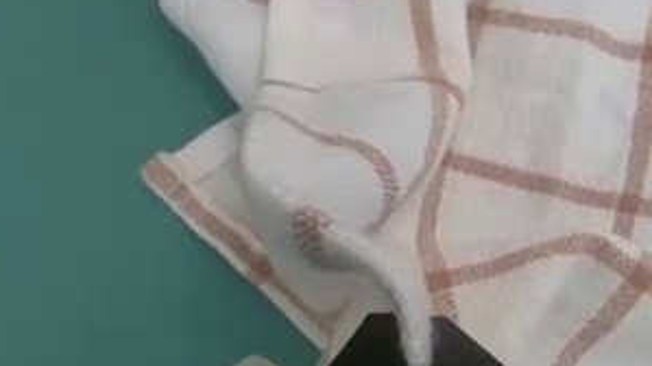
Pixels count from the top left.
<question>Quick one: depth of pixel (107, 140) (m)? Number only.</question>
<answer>0.261</answer>
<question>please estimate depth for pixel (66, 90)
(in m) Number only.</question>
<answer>0.267</answer>
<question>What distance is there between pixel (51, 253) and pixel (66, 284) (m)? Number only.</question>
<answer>0.013</answer>
